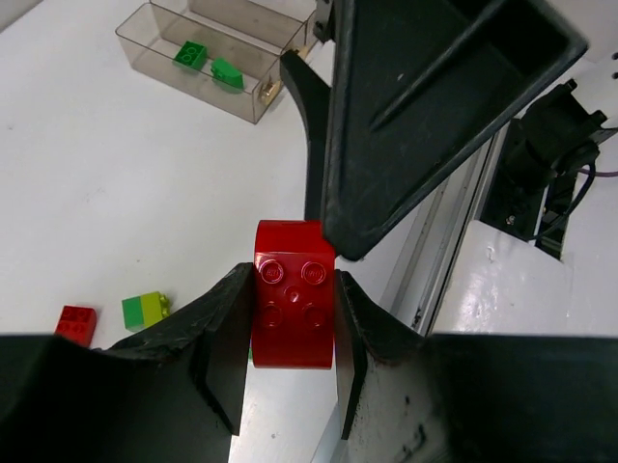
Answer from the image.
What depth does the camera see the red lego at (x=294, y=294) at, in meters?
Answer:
0.146 meters
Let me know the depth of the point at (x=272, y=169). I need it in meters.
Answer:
0.519 meters
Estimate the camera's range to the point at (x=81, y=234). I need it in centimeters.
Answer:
46.0 centimeters
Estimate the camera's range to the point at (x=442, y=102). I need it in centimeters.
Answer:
10.6 centimeters
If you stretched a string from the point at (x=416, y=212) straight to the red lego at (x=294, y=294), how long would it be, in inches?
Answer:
15.8 inches
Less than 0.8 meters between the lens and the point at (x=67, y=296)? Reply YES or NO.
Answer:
YES
